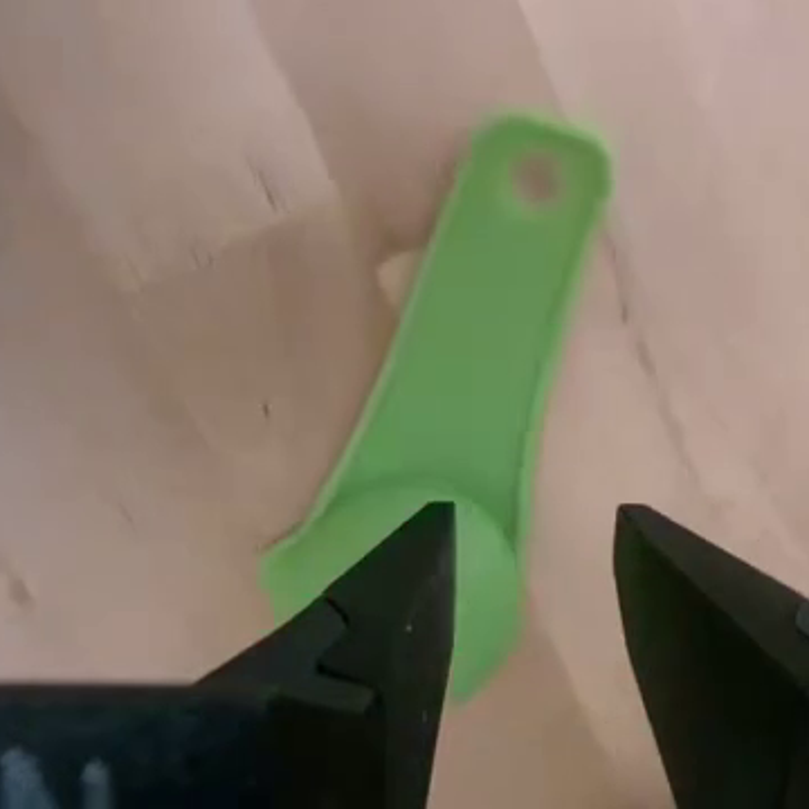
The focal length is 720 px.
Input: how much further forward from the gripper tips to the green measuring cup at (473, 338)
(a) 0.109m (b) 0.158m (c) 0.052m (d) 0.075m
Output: (c) 0.052m
